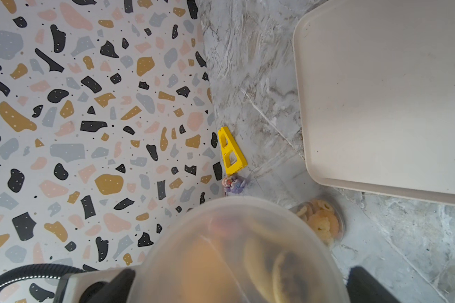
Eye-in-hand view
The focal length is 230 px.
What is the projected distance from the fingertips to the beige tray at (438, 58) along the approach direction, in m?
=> 0.215 m.
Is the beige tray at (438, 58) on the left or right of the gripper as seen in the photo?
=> Right.
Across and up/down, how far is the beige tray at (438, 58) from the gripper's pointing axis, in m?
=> 0.218 m to the right, 0.054 m up.
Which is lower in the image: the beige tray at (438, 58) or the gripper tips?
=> The gripper tips.
